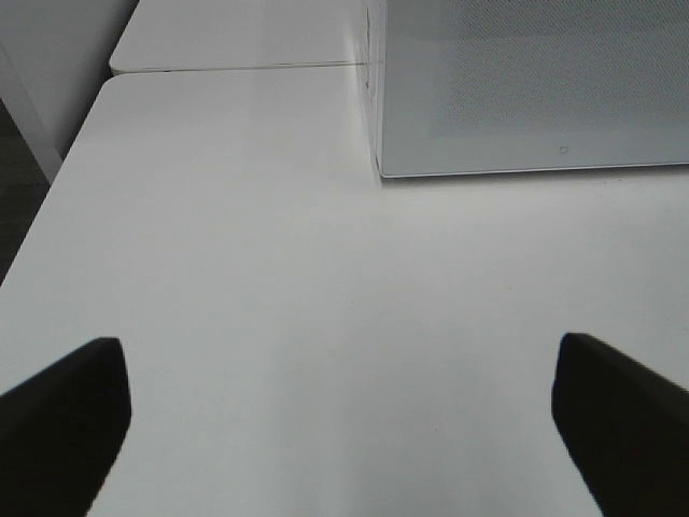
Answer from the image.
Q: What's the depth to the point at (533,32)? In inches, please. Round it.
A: 17 inches
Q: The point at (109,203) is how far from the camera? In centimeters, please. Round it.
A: 55 centimeters
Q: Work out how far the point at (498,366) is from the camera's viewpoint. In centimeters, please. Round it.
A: 40 centimeters
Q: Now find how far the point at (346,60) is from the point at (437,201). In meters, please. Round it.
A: 0.30 meters
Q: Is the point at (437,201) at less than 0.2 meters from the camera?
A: Nope
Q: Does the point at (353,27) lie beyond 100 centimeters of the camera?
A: Nope
